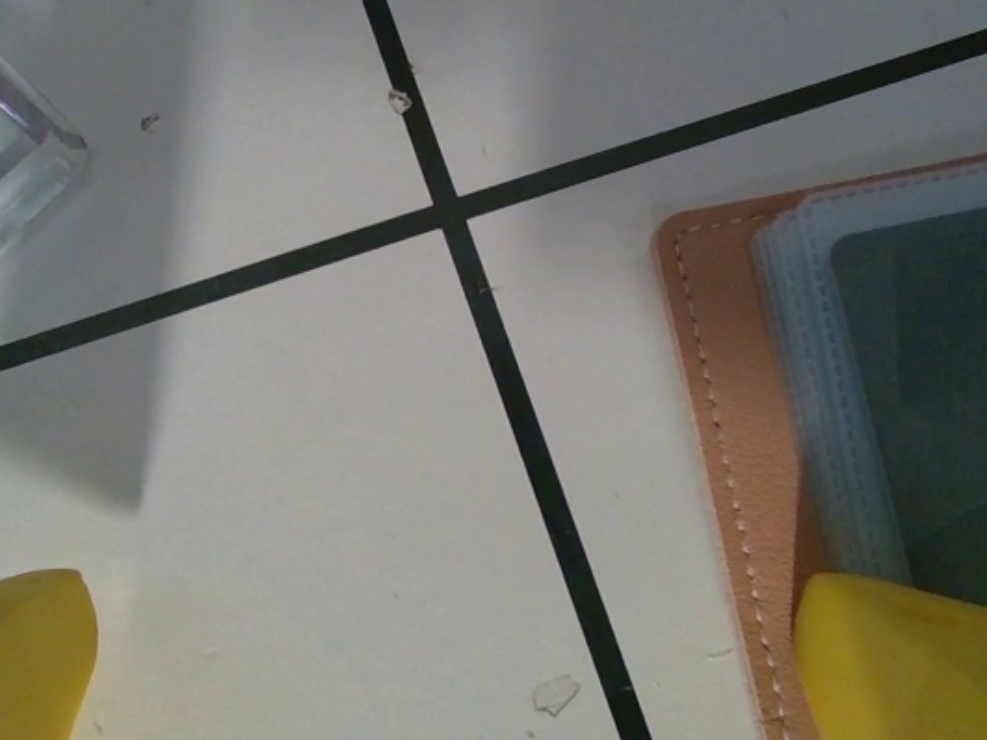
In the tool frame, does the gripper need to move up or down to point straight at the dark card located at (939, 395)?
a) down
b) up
b
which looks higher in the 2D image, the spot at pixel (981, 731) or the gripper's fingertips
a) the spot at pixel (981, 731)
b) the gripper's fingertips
b
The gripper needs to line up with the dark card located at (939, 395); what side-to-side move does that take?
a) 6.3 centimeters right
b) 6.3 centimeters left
a
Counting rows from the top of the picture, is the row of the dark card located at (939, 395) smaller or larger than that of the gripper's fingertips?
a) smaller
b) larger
a
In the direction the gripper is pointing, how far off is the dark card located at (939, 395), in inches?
0.5 inches
